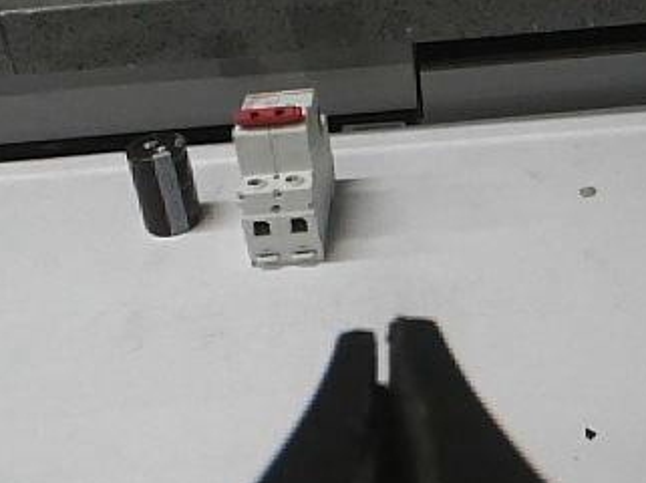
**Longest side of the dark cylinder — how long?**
5.2 centimeters.

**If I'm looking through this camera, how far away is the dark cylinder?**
48.8 centimeters.

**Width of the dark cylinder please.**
2.8 centimeters.

